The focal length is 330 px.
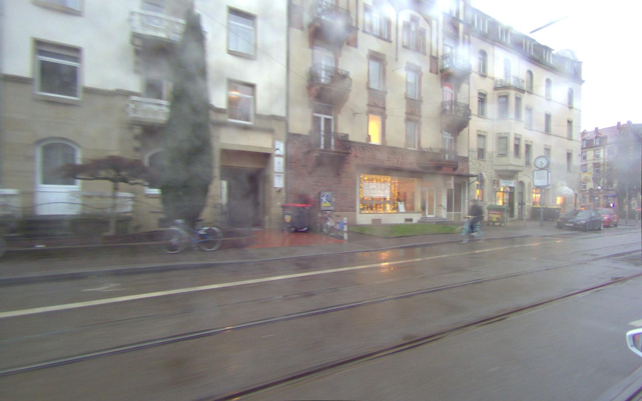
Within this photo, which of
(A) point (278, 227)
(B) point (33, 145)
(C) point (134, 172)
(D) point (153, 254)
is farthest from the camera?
(A) point (278, 227)

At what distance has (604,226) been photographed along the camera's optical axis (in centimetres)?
2505

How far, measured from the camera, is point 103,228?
12.1 m

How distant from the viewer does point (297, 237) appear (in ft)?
42.9

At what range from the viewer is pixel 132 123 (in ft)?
43.5

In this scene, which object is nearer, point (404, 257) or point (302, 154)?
point (404, 257)

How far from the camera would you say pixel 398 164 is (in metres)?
22.8

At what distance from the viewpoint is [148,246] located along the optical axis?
30.5ft

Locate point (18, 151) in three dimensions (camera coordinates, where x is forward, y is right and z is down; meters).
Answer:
(12.41, -11.49, -1.88)

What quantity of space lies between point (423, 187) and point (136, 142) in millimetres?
19203

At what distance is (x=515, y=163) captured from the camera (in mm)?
29017

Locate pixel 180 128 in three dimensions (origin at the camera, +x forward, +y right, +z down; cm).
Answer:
(1015, -442, -222)

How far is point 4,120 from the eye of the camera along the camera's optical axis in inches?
479

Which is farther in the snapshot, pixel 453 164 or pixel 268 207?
pixel 453 164

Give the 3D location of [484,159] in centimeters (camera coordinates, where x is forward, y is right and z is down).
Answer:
(2838, 1391, -358)

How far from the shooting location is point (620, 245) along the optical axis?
41.5 ft

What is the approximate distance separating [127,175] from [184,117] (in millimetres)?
3645

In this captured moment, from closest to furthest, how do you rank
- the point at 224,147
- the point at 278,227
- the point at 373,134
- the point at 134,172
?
the point at 134,172 → the point at 224,147 → the point at 278,227 → the point at 373,134

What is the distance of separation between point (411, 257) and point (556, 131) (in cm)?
3559

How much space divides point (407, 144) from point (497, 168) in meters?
10.3

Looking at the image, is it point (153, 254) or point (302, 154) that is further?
point (302, 154)

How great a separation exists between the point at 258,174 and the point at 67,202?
31.5ft

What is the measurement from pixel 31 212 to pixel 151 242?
7.11 meters
